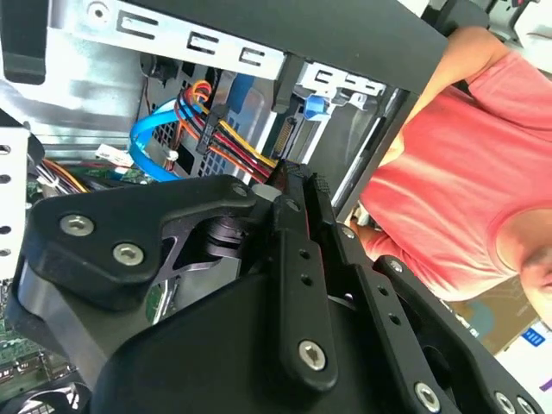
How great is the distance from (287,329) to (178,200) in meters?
0.046

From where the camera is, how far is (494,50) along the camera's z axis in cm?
61.5

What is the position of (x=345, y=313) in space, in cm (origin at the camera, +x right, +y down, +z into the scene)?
(1.8, 2.8, 8.7)

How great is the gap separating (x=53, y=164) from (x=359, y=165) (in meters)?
0.200

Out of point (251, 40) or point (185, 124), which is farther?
point (185, 124)

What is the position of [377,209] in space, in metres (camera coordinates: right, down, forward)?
(0.242, 0.009, 0.805)

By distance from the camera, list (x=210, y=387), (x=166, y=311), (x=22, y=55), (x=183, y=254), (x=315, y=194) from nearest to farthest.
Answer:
(x=210, y=387), (x=22, y=55), (x=183, y=254), (x=315, y=194), (x=166, y=311)

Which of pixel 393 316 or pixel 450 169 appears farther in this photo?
pixel 450 169

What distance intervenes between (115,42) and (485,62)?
0.713 meters

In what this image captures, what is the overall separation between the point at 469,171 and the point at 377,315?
69.2 centimetres

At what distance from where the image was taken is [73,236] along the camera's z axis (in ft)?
0.219

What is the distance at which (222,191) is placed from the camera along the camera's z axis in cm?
10.6

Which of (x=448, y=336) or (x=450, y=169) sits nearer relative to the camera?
(x=448, y=336)

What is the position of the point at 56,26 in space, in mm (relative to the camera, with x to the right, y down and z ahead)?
(-54, -44, 84)

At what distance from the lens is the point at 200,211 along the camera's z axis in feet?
0.312

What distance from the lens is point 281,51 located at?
135mm

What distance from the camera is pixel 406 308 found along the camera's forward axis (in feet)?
0.344

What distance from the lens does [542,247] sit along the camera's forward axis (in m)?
0.572

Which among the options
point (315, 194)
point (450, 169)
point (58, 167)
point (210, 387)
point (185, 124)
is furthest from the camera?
point (450, 169)

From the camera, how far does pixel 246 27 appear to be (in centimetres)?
11.6

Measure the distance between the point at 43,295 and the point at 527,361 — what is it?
357.0 cm

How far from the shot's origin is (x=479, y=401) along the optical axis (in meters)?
0.076

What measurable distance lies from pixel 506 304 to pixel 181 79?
10.884 ft
